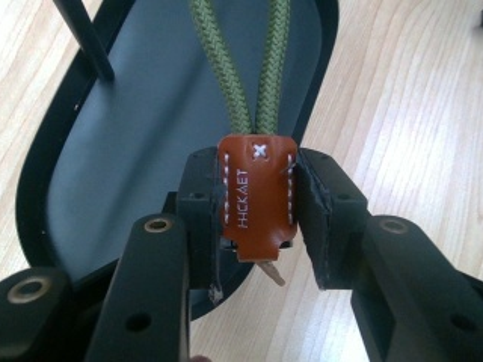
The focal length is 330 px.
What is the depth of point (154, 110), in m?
0.24
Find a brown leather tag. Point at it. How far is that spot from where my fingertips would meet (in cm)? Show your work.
Where the fingertips would meet: pixel (251, 166), depth ≈ 10.8 cm
Brown leather tag: pixel (257, 157), depth ≈ 10.2 cm
Forward = object depth - fingertip depth = 10.2 - 10.8 = -0.6 cm
Right of the fingertips ≈ 0.2 cm
Down from the fingertips ≈ -0.3 cm
Straight-line distance = sqrt(forward^2 + right^2 + down^2) = sqrt((-0.6)^2 + 0.2^2 + (-0.3)^2) = 0.7 cm
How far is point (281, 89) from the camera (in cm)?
25.0
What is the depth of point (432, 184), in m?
0.26
